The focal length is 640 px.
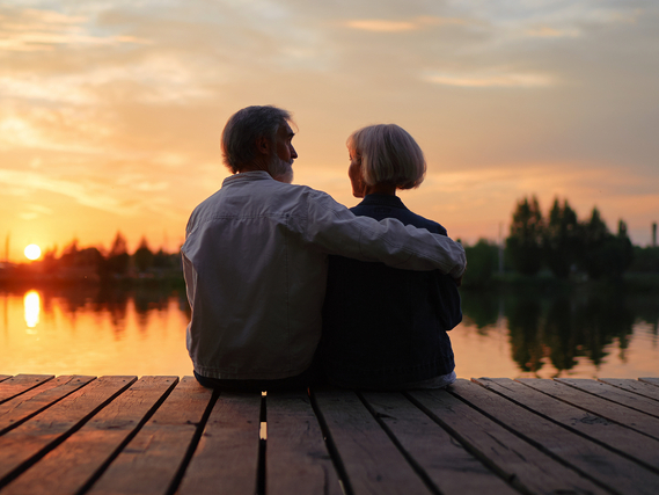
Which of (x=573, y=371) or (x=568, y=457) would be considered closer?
(x=568, y=457)

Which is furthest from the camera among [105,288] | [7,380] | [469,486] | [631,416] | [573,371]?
[105,288]

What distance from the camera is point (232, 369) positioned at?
8.06 feet

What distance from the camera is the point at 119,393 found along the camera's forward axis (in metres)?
2.51

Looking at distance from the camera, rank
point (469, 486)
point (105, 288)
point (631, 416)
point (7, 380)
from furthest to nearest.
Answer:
point (105, 288), point (7, 380), point (631, 416), point (469, 486)

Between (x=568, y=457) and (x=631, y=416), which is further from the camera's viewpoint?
(x=631, y=416)

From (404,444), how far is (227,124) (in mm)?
1514

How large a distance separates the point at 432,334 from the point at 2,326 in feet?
80.2

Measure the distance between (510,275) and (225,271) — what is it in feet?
178

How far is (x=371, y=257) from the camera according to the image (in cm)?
237

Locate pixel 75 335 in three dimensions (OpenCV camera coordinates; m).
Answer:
(-8.52, 2.96, 20.80)

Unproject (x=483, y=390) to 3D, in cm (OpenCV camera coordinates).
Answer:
(62, 58, 271)

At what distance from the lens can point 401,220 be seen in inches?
102

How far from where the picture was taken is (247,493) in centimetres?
138

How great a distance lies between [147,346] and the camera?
18.3 meters

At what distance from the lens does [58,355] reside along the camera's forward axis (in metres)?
16.5

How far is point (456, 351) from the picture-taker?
18.8 metres

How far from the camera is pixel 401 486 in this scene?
1450 mm

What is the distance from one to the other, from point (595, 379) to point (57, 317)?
1094 inches

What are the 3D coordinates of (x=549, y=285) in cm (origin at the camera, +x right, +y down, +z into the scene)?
(1716, 298, 5224)

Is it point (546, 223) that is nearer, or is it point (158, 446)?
point (158, 446)

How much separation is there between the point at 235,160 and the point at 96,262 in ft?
184

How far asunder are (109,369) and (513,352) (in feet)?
36.9
